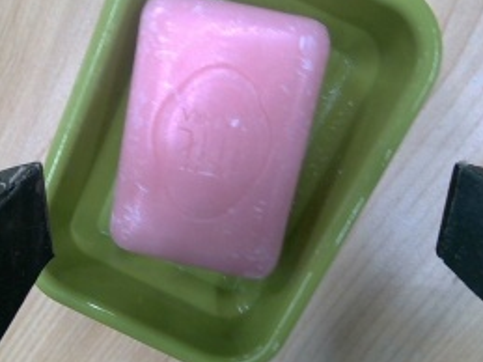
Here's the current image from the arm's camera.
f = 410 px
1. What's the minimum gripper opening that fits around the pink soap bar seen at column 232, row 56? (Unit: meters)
0.049 meters
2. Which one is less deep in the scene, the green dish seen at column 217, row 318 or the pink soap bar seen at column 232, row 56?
the pink soap bar
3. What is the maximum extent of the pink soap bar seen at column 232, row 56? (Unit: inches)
2.9 inches
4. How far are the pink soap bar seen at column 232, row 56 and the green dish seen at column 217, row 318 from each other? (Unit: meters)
0.092 meters
